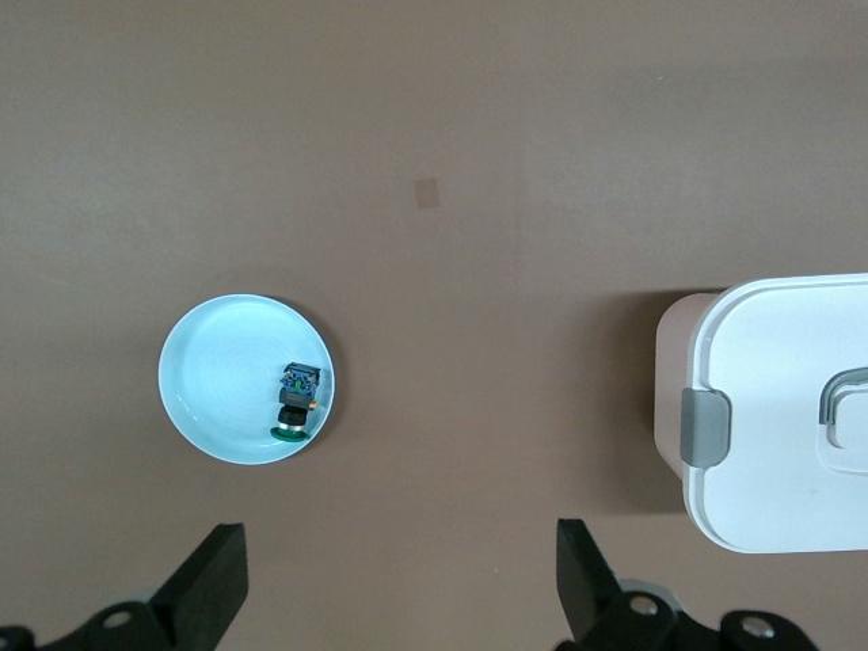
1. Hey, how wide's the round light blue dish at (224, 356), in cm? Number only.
18.5
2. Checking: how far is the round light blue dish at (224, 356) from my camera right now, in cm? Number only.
56.4
